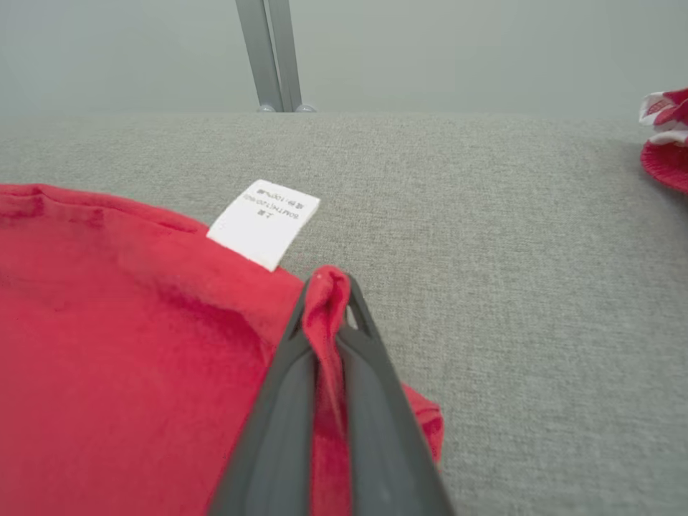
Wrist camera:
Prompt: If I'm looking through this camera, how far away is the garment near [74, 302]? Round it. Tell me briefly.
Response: Roughly 6 inches.

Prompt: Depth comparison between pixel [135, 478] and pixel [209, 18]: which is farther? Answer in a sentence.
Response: The more distant is pixel [209, 18].

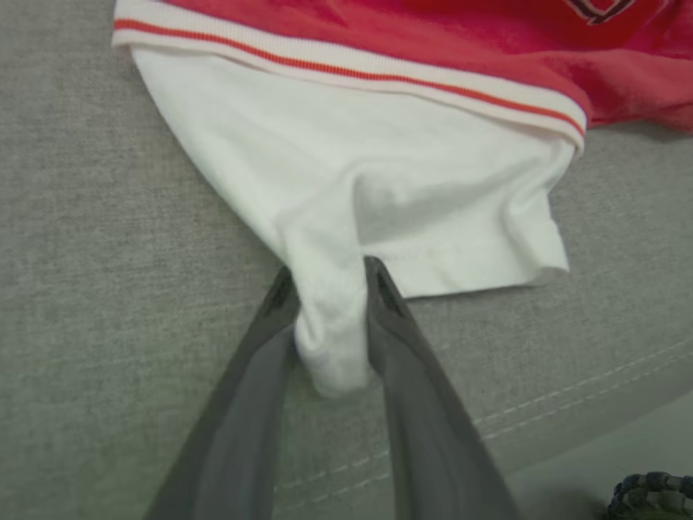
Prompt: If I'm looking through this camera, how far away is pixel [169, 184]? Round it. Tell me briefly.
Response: Roughly 4 inches.

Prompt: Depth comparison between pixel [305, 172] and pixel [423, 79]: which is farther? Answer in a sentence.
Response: The more distant is pixel [423, 79].

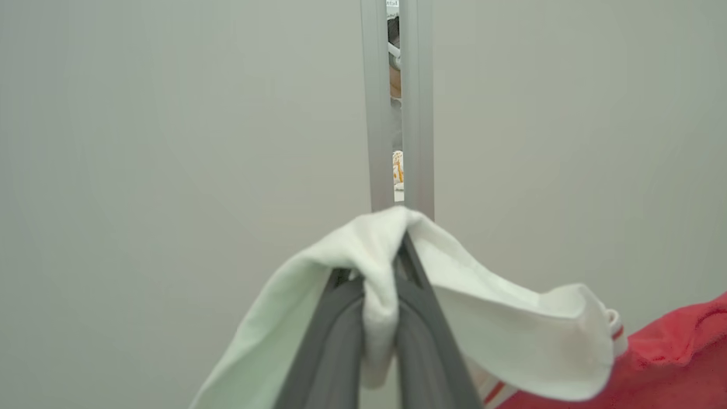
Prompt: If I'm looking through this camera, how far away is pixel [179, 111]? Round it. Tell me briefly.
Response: Roughly 16 inches.

